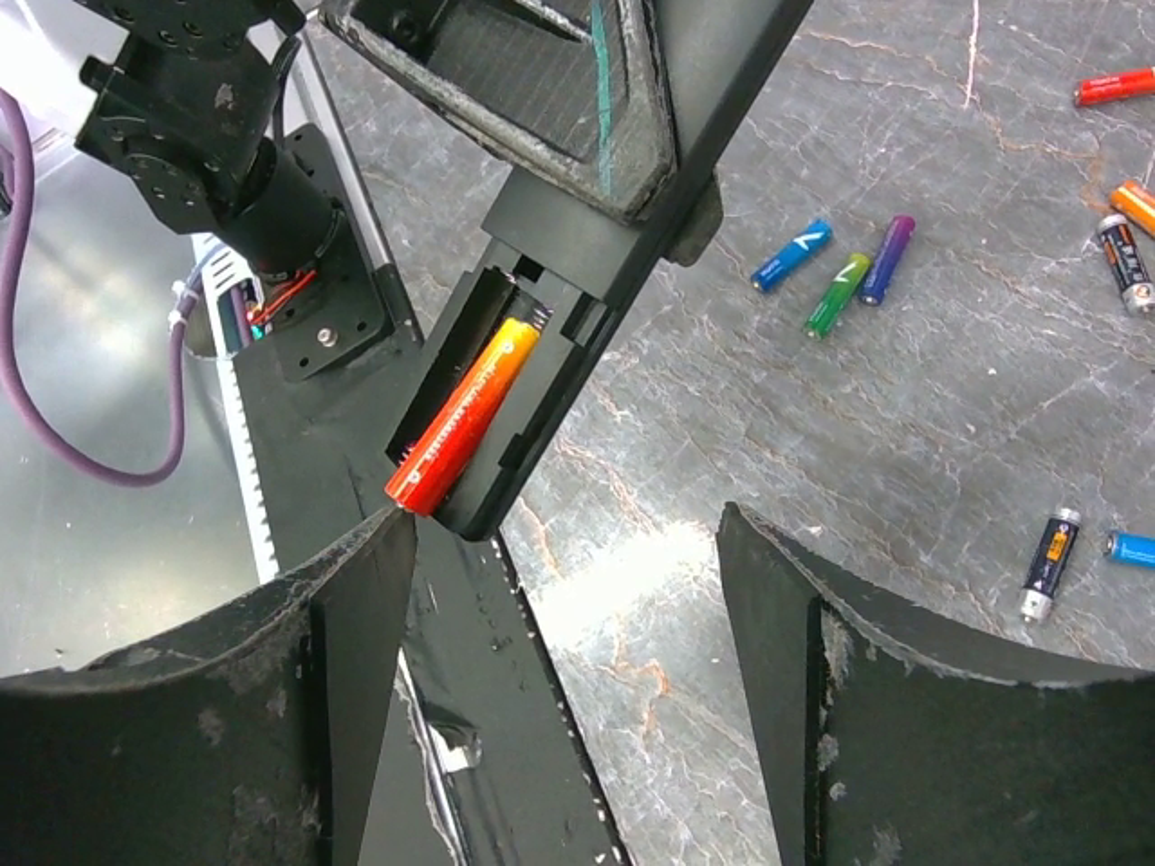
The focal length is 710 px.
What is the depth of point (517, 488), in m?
0.141
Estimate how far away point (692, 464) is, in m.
0.314
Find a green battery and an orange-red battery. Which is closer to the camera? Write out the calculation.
Green battery: at (843, 287), depth: about 30.9 cm
Orange-red battery: at (439, 459), depth: about 13.5 cm
Depths: 13.5 < 30.9
Closer: orange-red battery
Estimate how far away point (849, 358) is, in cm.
30.7
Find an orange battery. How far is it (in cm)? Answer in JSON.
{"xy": [1132, 199], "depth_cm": 28.2}
